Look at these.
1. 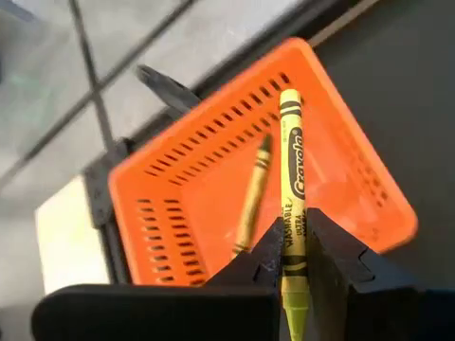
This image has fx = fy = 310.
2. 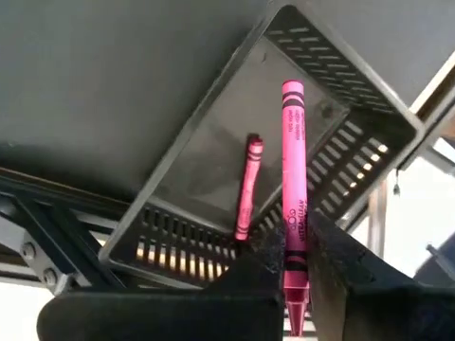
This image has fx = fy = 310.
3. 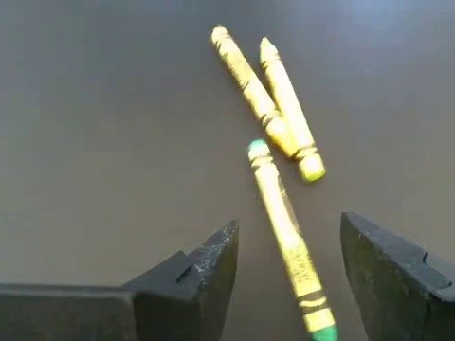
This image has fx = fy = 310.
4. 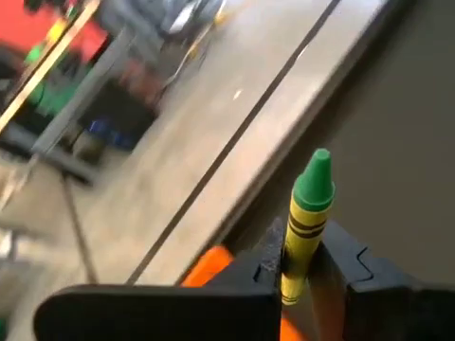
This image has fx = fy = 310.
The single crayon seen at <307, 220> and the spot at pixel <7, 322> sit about 321 centimeters from each other.
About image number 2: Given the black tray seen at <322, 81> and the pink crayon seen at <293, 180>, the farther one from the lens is the black tray.
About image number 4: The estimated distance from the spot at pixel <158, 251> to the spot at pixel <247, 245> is 158 centimeters.
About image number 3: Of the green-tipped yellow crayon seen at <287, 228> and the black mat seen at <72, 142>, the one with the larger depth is the black mat.
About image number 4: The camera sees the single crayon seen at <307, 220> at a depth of 8 centimeters.
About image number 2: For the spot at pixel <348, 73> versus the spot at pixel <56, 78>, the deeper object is the spot at pixel <56, 78>.
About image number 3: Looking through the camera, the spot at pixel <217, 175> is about 14 centimeters away.
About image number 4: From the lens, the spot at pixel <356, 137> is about 29 centimeters away.
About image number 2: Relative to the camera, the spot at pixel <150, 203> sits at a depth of 21 centimeters.
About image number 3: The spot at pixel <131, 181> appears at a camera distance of 14 centimeters.
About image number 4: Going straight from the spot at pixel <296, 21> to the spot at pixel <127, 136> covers 163 centimeters.
